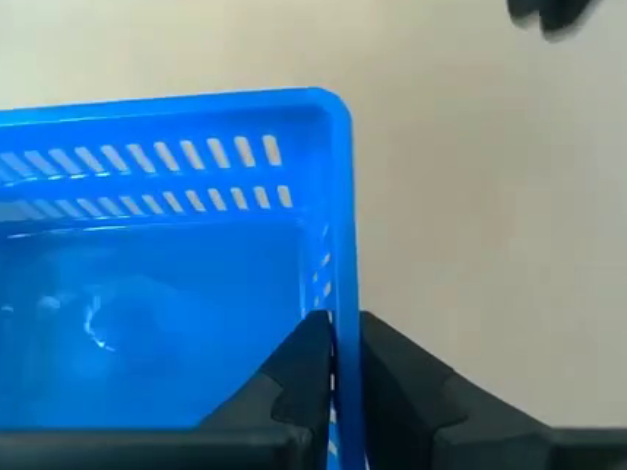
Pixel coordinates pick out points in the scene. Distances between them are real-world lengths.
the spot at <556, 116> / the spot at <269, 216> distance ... 17.6 cm
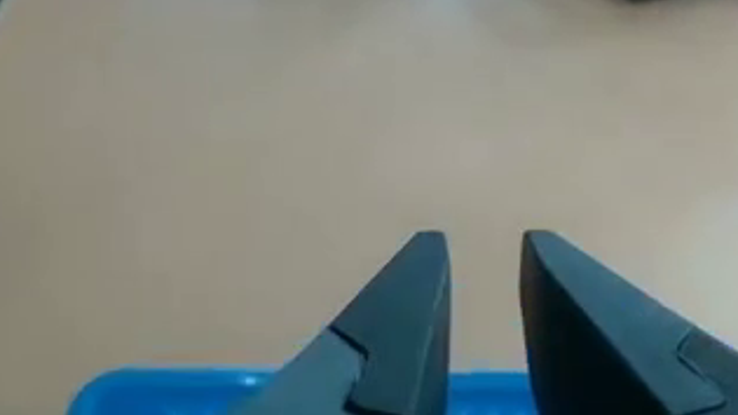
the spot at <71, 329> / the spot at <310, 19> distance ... 20.8 cm
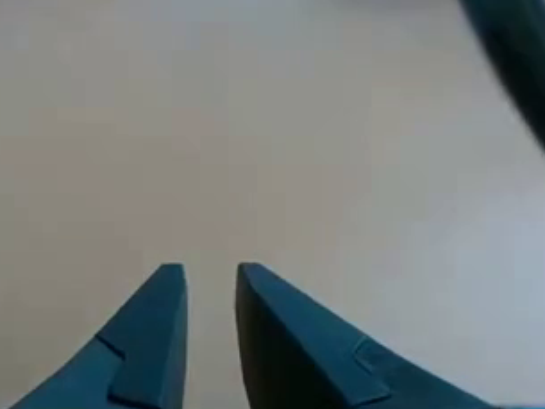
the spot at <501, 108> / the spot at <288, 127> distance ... 10.2 cm
